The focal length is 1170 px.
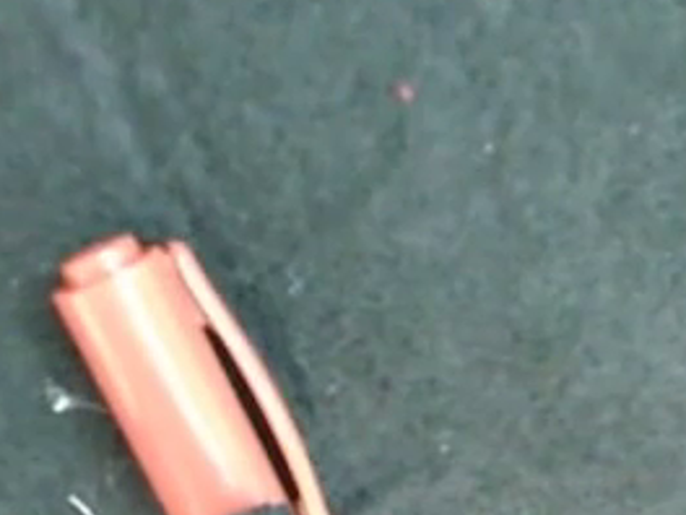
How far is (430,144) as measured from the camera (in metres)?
0.126

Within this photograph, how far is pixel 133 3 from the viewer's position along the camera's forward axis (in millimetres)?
122

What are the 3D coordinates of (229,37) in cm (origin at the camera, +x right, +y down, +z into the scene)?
(-1.2, -2.2, 12.3)

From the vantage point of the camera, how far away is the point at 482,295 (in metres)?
0.129

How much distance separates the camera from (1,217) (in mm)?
125

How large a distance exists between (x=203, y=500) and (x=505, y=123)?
0.053m

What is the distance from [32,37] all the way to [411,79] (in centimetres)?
3.9

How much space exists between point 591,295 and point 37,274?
0.061 meters

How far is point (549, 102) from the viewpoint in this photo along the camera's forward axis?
12.6 centimetres

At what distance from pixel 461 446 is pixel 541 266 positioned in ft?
0.074

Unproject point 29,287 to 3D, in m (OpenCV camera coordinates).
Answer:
(-0.034, 0.003, 0.127)

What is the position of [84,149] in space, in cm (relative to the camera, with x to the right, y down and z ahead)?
(-2.7, -1.1, 12.5)

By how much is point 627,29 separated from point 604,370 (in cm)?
3.7

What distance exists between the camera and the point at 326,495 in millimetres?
134

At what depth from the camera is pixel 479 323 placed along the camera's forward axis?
5.11 inches

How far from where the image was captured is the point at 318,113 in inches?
4.90

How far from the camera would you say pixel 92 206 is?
4.96 inches
